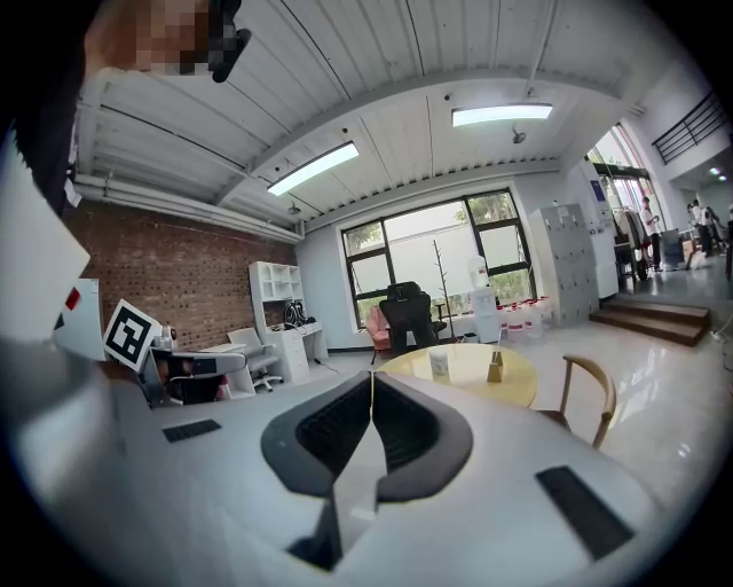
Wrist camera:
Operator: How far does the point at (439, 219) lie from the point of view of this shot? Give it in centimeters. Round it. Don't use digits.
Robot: Three hundred fourteen centimetres
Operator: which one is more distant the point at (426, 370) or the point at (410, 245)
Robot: The point at (410, 245)
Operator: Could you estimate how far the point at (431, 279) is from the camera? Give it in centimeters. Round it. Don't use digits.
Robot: Three hundred nineteen centimetres
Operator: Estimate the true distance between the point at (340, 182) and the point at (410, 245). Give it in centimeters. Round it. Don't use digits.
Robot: One hundred seventy-five centimetres
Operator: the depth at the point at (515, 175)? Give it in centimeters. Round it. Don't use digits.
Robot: Two hundred twenty-seven centimetres
